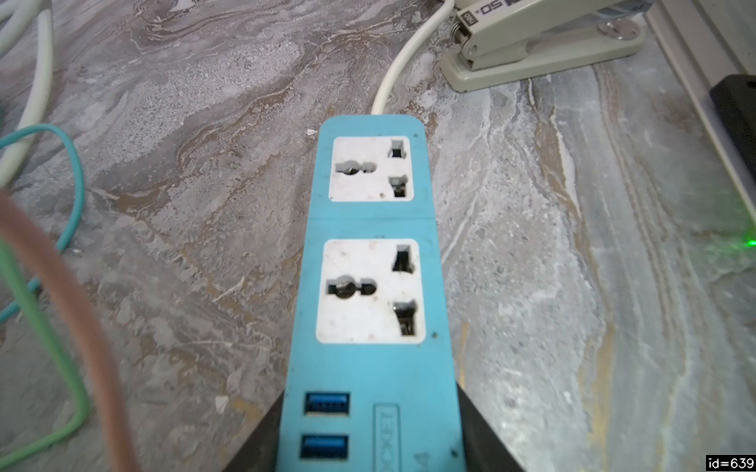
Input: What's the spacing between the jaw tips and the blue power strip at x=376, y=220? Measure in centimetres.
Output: 5.7 cm
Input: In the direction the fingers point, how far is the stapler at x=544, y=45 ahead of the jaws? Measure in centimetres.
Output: 15.1 cm
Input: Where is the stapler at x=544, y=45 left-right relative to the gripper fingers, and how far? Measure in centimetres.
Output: 11.6 cm to the right
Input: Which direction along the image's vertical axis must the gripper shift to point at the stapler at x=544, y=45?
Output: up
